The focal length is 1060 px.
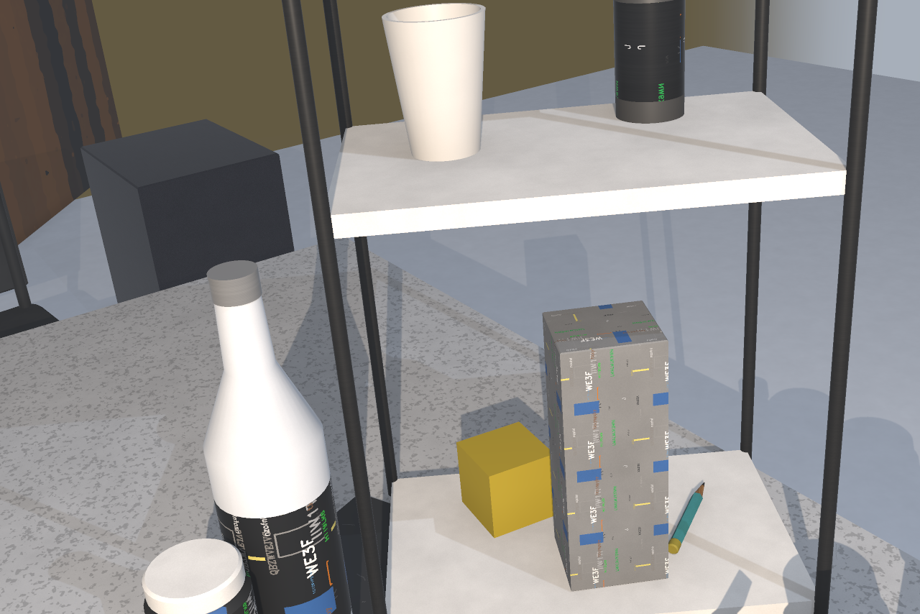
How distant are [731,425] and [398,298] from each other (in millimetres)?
1578

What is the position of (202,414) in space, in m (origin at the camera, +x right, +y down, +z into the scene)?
(-0.265, 0.110, 1.090)

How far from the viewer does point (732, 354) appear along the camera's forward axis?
2998 mm

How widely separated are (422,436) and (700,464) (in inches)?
10.43

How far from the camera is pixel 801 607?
2.452 ft

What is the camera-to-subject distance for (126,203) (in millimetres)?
2730

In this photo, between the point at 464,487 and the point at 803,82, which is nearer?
the point at 464,487

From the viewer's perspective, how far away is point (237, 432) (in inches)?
25.30

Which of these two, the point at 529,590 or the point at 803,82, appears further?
the point at 803,82

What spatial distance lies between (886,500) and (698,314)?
1013mm

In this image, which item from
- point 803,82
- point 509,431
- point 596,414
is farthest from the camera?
point 803,82

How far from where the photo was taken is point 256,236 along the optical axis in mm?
2810

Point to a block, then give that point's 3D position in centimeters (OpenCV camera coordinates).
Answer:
(506, 479), at (3.6, 13.3, 82.2)

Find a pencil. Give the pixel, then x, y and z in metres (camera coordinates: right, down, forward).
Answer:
(686, 520), at (0.176, 0.166, 0.824)

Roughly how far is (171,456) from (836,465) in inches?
24.34

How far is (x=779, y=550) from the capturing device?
0.797 m

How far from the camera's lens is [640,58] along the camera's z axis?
2.352 feet

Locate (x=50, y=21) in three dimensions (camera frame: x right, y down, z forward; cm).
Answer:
(-179.8, -125.2, 466.3)

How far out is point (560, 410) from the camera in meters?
0.720
